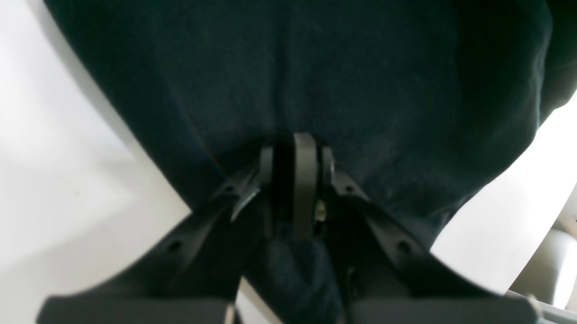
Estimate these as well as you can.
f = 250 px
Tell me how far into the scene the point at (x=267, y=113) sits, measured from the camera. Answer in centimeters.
12.0 cm
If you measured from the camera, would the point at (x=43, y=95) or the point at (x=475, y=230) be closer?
the point at (x=43, y=95)
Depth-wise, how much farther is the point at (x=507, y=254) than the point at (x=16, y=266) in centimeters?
12.8 cm
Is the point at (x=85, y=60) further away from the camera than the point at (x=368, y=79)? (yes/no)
no
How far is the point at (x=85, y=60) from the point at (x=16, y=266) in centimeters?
7.9 cm
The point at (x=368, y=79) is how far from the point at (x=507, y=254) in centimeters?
21.0 cm
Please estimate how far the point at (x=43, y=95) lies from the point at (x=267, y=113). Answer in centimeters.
8.3 cm
